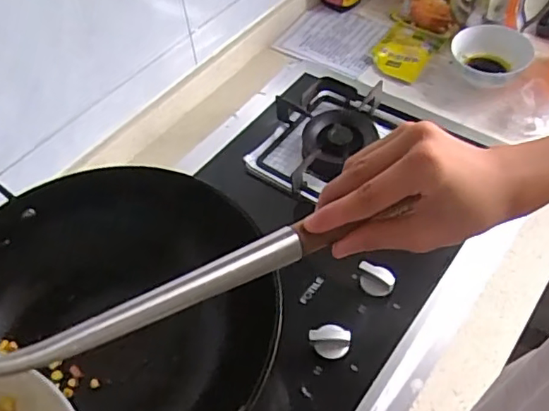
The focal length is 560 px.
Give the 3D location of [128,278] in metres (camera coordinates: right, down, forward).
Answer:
(-0.156, 0.077, 0.607)

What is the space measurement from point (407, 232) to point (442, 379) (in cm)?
34.3

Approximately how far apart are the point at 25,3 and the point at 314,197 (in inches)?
16.63

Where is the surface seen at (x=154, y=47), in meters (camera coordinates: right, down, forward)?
(-0.178, -0.236, 0.830)

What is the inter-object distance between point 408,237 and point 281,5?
0.744m

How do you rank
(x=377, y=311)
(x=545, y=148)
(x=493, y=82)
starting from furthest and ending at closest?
(x=493, y=82) > (x=377, y=311) > (x=545, y=148)

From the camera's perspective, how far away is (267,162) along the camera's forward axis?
2.690 ft

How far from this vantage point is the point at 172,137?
35.07 inches

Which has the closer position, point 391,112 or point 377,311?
point 377,311

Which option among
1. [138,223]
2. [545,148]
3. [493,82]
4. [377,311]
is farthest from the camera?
[493,82]

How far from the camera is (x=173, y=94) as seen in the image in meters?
0.868

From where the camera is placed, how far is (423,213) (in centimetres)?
33.7

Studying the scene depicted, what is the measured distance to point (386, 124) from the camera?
84.3cm

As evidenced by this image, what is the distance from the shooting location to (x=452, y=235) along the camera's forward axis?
351 millimetres

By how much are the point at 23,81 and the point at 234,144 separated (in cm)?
31.1

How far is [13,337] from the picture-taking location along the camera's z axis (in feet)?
1.937

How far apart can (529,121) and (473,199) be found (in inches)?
21.75

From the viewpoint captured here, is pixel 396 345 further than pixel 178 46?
No

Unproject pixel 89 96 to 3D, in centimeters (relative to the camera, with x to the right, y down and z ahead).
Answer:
(-25.0, -14.8, 76.1)

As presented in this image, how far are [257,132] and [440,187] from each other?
565mm

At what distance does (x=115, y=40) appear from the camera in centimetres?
76.3

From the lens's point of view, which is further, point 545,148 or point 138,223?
point 138,223

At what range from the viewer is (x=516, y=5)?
891mm
